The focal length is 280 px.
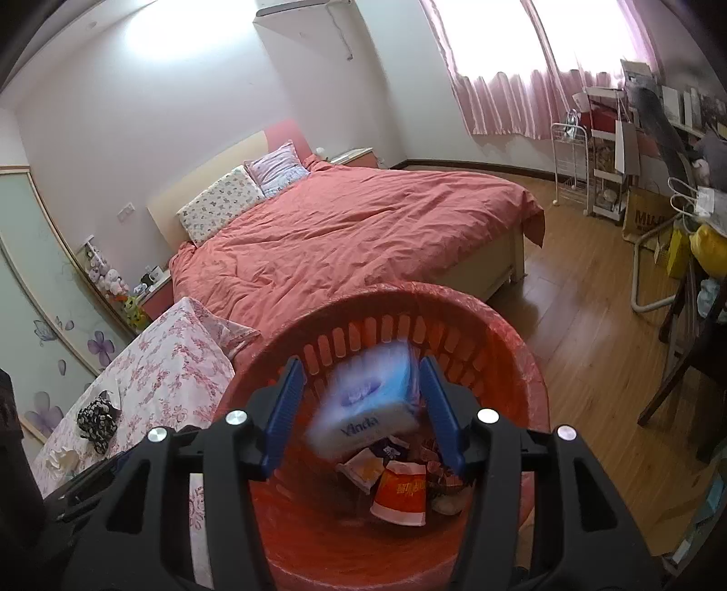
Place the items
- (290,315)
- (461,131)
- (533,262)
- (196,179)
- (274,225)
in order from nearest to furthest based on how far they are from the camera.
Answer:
(290,315) < (533,262) < (274,225) < (196,179) < (461,131)

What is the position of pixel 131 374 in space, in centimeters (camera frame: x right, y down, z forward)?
(-38.4, 12.9, 33.5)

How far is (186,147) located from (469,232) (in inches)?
91.36

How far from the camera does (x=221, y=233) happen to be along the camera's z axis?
182.5 cm

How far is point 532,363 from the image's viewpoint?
16.1 cm

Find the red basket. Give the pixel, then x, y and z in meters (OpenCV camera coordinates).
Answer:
(523, 364), at (0.110, 0.046, 0.163)

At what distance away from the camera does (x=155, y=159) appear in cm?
164.8

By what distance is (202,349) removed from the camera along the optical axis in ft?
1.250

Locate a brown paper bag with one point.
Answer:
(645, 221)

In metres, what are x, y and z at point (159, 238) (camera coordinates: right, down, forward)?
(-1.748, -0.506, 1.917)

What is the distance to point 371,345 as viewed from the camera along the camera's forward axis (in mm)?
320

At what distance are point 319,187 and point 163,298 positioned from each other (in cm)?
146.7

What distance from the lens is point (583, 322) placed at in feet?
2.799

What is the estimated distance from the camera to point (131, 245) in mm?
1783

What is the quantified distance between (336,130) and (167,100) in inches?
66.37

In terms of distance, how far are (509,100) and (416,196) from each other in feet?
4.843

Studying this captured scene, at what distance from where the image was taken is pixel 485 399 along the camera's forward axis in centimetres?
24.1

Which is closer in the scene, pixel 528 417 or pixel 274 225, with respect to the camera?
pixel 528 417

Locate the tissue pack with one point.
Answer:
[368,409]

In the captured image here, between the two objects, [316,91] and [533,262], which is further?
[316,91]

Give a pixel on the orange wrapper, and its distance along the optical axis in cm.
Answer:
(402, 493), 28.7 cm
